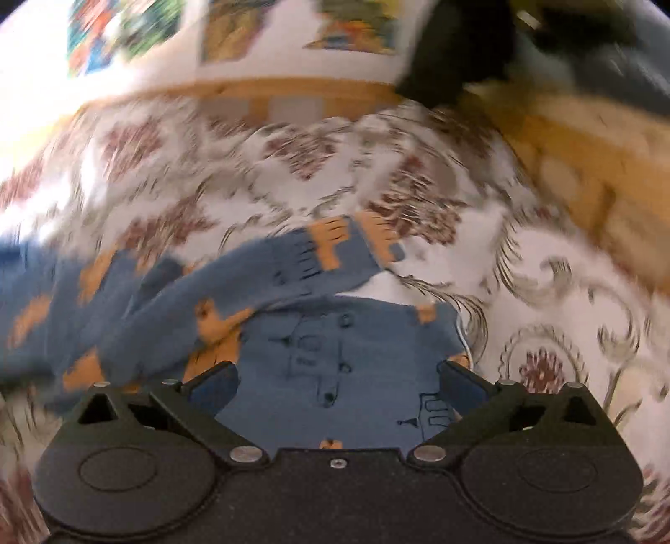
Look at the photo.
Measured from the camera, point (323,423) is 190 mm away.
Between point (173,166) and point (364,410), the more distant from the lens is point (173,166).
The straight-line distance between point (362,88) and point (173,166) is 504 mm.
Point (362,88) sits 678 mm from the camera.
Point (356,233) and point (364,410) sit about 176 mm from each other.
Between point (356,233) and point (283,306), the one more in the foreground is point (283,306).
